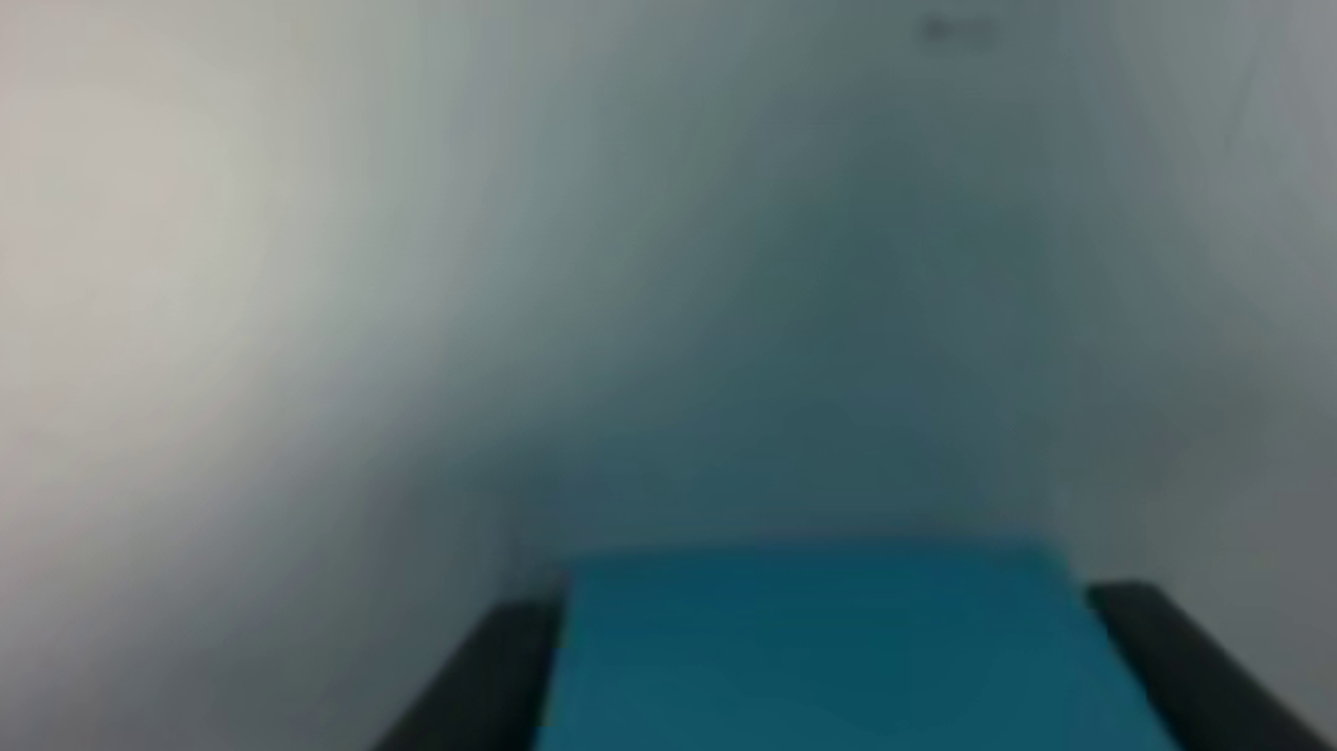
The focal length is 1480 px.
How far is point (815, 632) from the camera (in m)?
0.112
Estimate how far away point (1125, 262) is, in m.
0.118
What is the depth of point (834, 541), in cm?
12.2
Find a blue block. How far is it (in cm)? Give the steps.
Location: (839, 713)
Endpoints: (546, 714), (1152, 714)
Apparent size = 1152 - 546 = 606 px
Actual size ~ 4.2 cm
Distance from the camera = focal length * actual size / apparent size = 1480 * 4.2 / 606 = 10.3 cm
